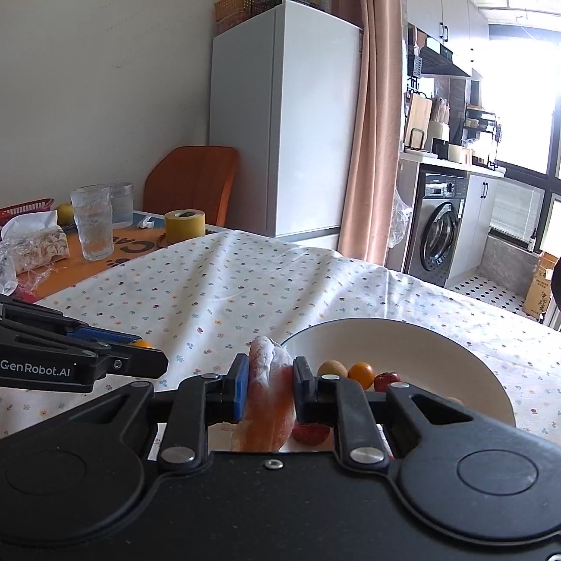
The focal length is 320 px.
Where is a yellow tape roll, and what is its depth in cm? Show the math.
Pixel: (184, 225)
Edges: (164, 227), (205, 224)
Apparent size = √((205 − 164)² + (227 − 224)²) = 41 px
True size ≈ 7.9 cm
Depth = focal length × true size / apparent size = 320 × 7.9 / 41 = 61.7 cm
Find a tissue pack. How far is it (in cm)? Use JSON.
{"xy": [39, 244], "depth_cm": 46.6}
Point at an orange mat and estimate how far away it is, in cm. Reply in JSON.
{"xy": [134, 246], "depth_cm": 58.7}
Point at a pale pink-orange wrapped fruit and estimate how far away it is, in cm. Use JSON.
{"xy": [269, 389], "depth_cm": 11.8}
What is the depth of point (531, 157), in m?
1.857
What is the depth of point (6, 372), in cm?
9.4
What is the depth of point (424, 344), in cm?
28.5
